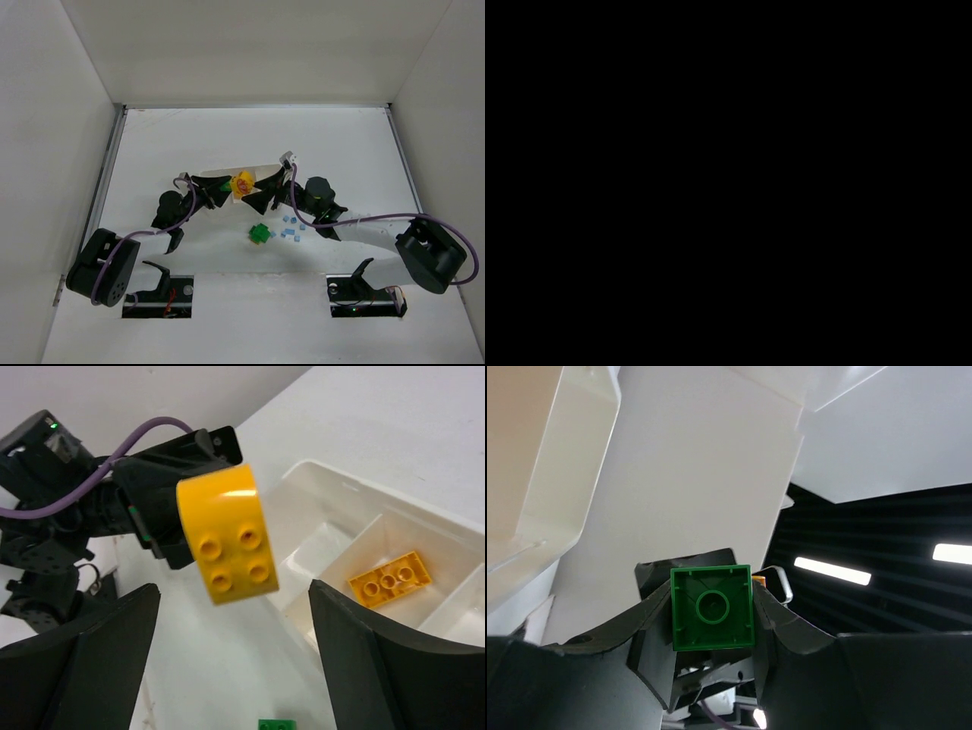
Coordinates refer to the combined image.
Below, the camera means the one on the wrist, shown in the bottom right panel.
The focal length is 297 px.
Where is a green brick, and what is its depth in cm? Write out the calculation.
Pixel: (711, 606)
Opposite edges: (710, 566), (714, 649)
Size in the image = sqrt((714 - 710)**2 + (649 - 566)**2) = 83 px
Real size ~ 3.3 cm
Depth = focal length * real size / size in the image = 297 * 3.3 / 83 = 11.8 cm
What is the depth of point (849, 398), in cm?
81.1
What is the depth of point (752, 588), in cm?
12.7
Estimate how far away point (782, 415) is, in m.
0.87
